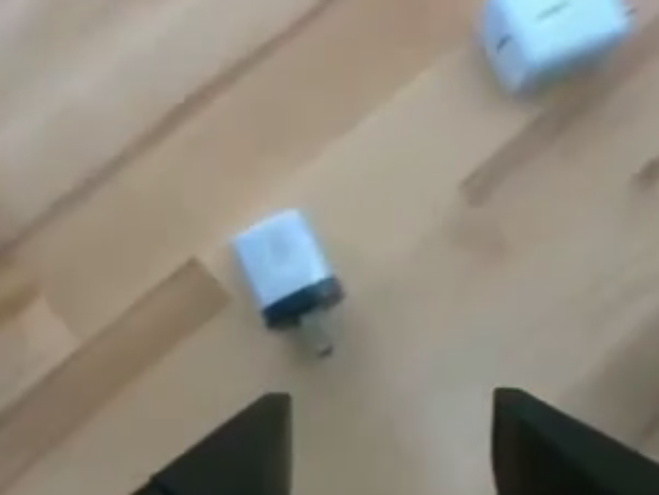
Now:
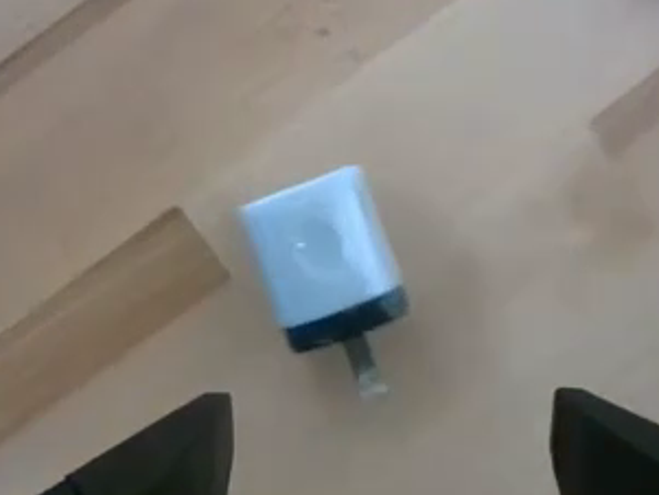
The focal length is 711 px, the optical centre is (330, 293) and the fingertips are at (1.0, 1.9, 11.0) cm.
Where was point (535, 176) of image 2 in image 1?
[426, 220]
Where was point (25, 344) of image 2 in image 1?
[97, 351]
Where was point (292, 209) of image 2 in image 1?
[262, 235]
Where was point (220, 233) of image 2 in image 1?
[221, 265]
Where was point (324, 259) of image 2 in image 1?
[282, 260]
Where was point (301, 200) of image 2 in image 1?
[267, 230]
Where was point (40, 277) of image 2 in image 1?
[108, 306]
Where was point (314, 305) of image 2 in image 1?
[279, 289]
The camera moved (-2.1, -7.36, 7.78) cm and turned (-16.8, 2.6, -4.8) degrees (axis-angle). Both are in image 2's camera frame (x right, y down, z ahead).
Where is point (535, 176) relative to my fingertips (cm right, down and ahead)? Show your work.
Match in image 1: (426, 220)
Lens distortion: small
Without the rotation = (426, 220) rotated by (16.8, -2.6, 4.8) degrees = (415, 5)
Parallax in y = 5 − 176 = -171 px
Pixels from centre = 5 − 293 = -288 px
Depth = (focal length × move down − pixels from centre × move ahead) / parallax = (711 × (-7.36) − (-288) × 7.78) / (-171) = (-5232.96 − (-2240.64)) / (-171) = -2992.32 / (-171) = 17.5 cm
Right of the camera = (x − centre x) × depth / focal length = (535 − 330) × 17.5 / 711 = 5.0 cm
Down from the camera = (y − centre y) × depth / focal length = (176 − 293) × 17.5 / 711 = -2.9 cm
Offset = (right, down, depth) − fingertips = (5.0, -2.9, 17.5) − (1.0, 1.9, 11.0) = (4.0, -4.8, 6.5) cm
Between the fingers? no
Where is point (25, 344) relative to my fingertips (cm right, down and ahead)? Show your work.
Match in image 1: (97, 351)
Lens distortion: small
Without the rotation = (97, 351) rotated by (16.8, -2.6, 4.8) degrees = (59, 117)
Parallax in y = 117 − 344 = -227 px
Pixels from centre = 117 − 293 = -176 px
Depth = (focal length × move down − pixels from centre × move ahead) / parallax = (711 × (-7.36) − (-176) × 7.78) / (-227) = (-5232.96 − (-1369.28)) / (-227) = -3863.68 / (-227) = 17.0 cm
Right of the camera = (x − centre x) × depth / focal length = (25 − 330) × 17.0 / 711 = -7.3 cm
Down from the camera = (y − centre y) × depth / focal length = (344 − 293) × 17.0 / 711 = 1.2 cm
Offset = (right, down, depth) − fingertips = (-7.3, 1.2, 17.0) − (1.0, 1.9, 11.0) = (-8.3, -0.7, 6.0) cm
Between the fingers? no
